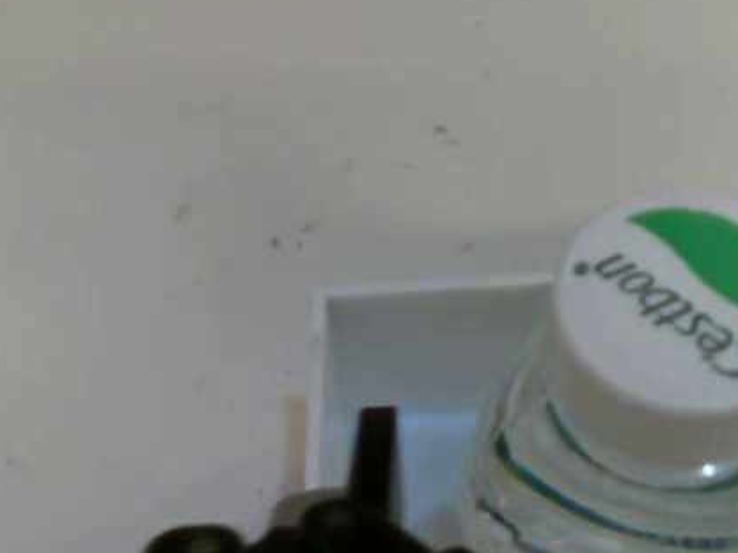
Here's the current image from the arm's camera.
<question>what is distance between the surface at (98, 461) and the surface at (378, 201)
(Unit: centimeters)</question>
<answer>12.5 cm</answer>
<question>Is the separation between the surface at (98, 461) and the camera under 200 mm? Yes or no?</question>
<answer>no</answer>
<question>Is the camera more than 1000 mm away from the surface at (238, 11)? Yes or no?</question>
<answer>no</answer>
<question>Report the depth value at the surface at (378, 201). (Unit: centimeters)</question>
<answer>37.1 cm</answer>
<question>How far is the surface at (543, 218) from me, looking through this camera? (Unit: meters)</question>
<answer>0.359 m</answer>
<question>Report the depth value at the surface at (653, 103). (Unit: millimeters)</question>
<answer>377 mm</answer>
